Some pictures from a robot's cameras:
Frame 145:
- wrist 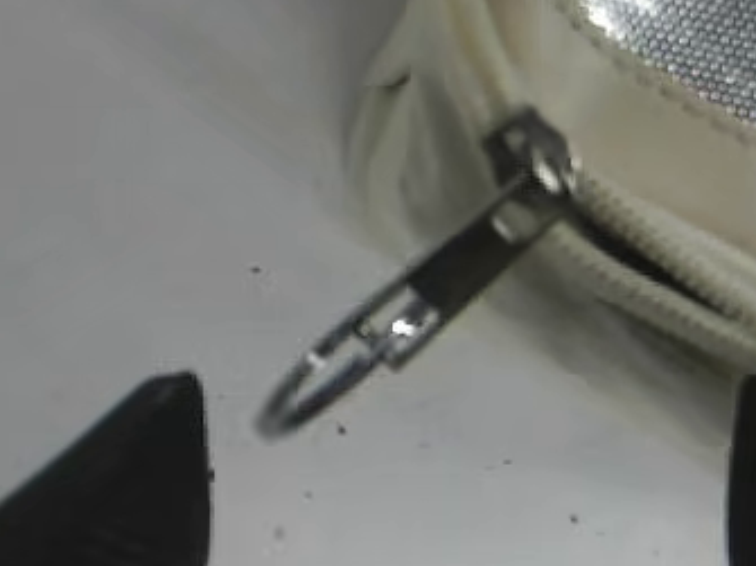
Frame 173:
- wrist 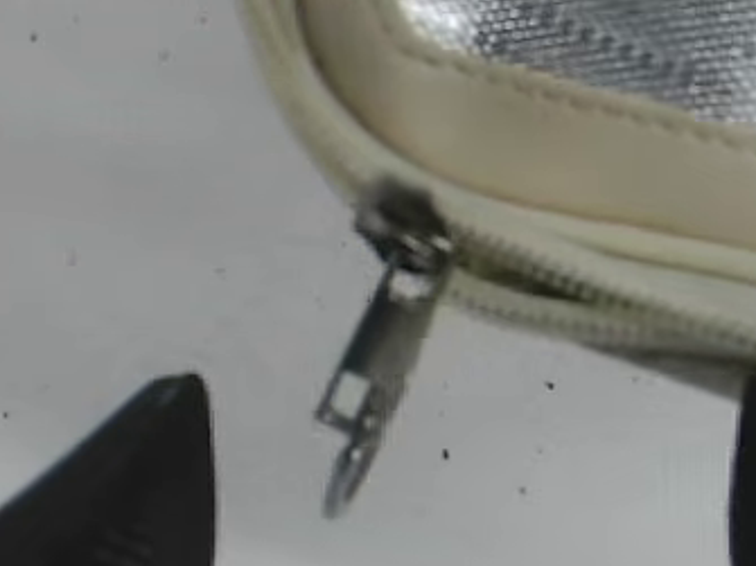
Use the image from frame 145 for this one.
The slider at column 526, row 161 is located 3.2 cm from the end effector's fingertips.
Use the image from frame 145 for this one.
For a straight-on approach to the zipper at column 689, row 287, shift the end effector 2.5 cm to the right and 1.5 cm up.
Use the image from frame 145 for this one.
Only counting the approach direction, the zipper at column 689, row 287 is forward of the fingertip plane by 0.9 cm.
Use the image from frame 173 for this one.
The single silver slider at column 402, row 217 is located 2.6 cm from the end effector's fingertips.
